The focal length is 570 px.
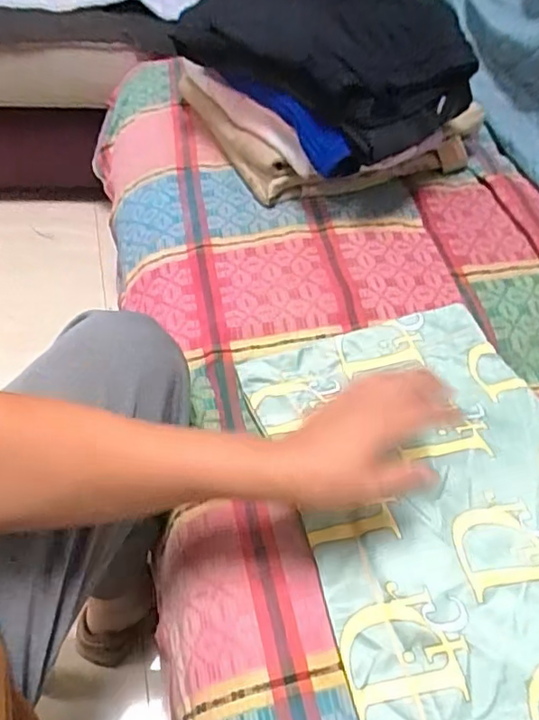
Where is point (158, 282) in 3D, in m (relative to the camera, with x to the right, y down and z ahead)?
(-0.137, -0.095, 0.699)

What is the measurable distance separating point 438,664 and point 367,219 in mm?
532

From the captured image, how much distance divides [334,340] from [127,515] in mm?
329

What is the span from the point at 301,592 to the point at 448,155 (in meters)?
0.630

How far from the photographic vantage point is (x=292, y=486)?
388 mm

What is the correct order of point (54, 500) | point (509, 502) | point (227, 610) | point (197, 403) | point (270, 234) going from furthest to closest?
point (270, 234) → point (197, 403) → point (509, 502) → point (227, 610) → point (54, 500)

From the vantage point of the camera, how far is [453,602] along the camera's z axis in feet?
1.451

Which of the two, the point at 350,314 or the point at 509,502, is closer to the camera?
the point at 509,502

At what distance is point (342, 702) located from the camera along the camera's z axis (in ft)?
1.359

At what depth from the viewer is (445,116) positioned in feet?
2.369

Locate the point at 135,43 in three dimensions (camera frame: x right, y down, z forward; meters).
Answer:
(-0.248, -0.580, 1.073)

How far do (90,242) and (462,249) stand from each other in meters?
0.839

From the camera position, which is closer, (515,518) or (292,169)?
(515,518)

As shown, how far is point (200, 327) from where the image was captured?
2.113 ft

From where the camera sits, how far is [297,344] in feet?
2.078

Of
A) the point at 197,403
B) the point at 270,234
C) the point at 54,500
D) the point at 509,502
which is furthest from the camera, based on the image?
the point at 270,234

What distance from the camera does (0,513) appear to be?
363 millimetres

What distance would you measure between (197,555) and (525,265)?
0.539 meters

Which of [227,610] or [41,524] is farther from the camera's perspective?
[227,610]

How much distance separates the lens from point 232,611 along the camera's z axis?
45.8 cm

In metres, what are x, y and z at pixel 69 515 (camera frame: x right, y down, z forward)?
(-0.137, 0.107, 0.377)

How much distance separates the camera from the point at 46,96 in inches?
44.67

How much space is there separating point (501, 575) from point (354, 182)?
0.542 m
